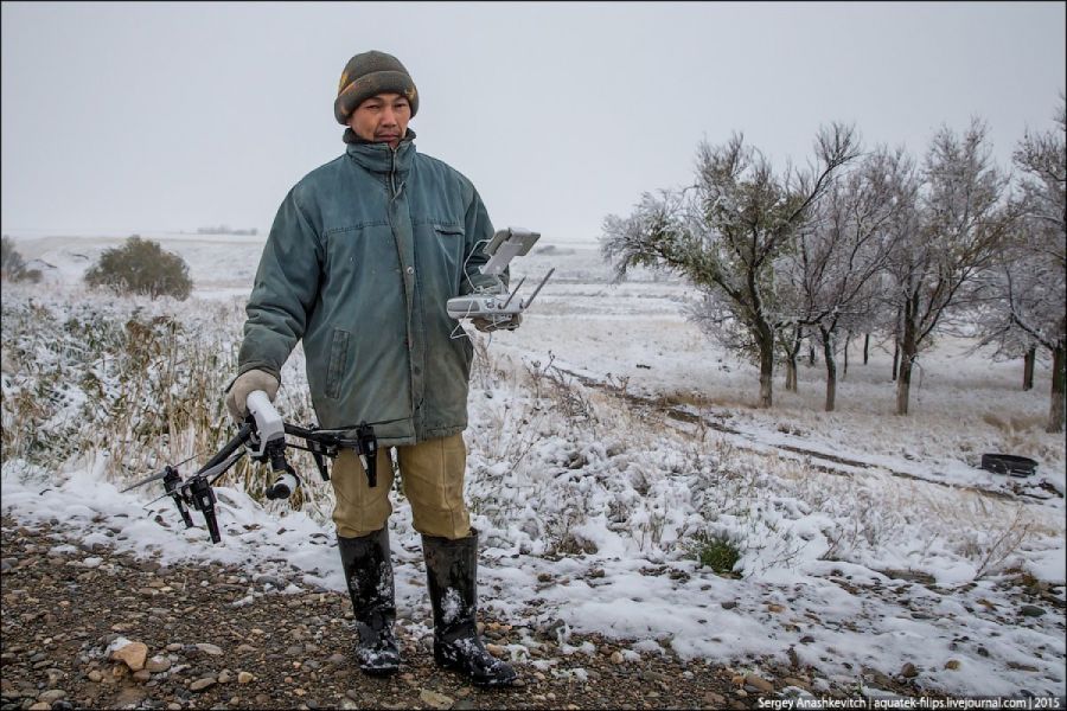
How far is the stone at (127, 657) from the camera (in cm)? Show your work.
Edge pixels: (110, 656), (147, 656)
Physical size ~ 13.9 cm
Apparent size = 147 - 110 = 37 px
Focal length ~ 700 px
Depth = focal length * physical size / apparent size = 700 * 13.9 / 37 = 263.0 cm
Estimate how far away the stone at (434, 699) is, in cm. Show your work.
Edge pixels: (419, 695), (452, 705)
Physical size ~ 12.1 cm
Apparent size = sqrt((452 - 419)**2 + (705 - 695)**2) = 34 px
Depth = focal length * physical size / apparent size = 700 * 12.1 / 34 = 249.1 cm
